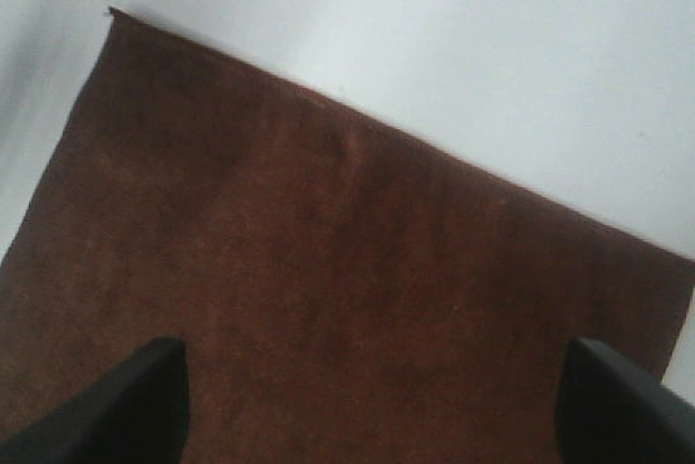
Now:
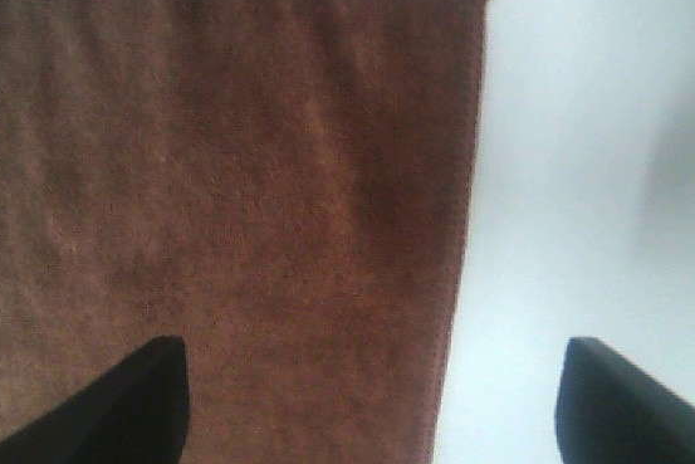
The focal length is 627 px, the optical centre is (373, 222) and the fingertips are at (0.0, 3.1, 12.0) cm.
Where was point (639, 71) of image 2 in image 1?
out of view
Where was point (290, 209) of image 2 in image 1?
[532, 366]
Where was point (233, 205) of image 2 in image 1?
[491, 351]
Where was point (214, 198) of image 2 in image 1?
[480, 342]
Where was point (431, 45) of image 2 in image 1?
[656, 298]
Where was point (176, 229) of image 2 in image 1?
[444, 355]
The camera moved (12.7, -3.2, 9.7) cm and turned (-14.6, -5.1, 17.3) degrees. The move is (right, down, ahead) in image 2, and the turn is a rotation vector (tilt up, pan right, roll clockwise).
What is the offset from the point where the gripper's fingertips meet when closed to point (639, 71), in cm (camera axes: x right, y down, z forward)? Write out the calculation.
Match in image 1: out of view, so can't triangulate
Estimated depth ≈ 15.2 cm
Right of the camera = (x - centre x) * depth / focal length = (639 - 373) * 15.2 / 627 = 6.4 cm
Down from the camera = (y - centre y) * depth / focal length = (71 - 222) * 15.2 / 627 = -3.7 cm
From the fingertips = (right, down, depth) - fingertips = (6.4, -3.7, 15.2) - (0.0, 3.1, 12.0) = (6.4, -6.8, 3.2) cm
Between the fingers? no
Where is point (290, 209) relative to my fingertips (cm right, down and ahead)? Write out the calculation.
Match in image 1: (532, 366)
Lens distortion: small
With the camera's turn undone = (532, 366) rotated by (14.6, 5.1, -17.3) degrees = (602, 145)
Disparity in x = 602 - 290 = 312 px
Pixels from centre = 602 - 373 = 229 px
Depth = (focal length * move right - pixels from centre * move ahead) / disparity = (627 * 12.7 - 229 * 9.7) / 312 = (7962.9 - 2221.3) / 312 = 5741.6 / 312 = 18.4 cm
Right of the camera = (x - centre x) * depth / focal length = (290 - 373) * 18.4 / 627 = -2.4 cm
Down from the camera = (y - centre y) * depth / focal length = (209 - 222) * 18.4 / 627 = -0.4 cm
From the fingertips = (right, down, depth) - fingertips = (-2.4, -0.4, 18.4) - (0.0, 3.1, 12.0) = (-2.4, -3.5, 6.4) cm
Between the fingers? no
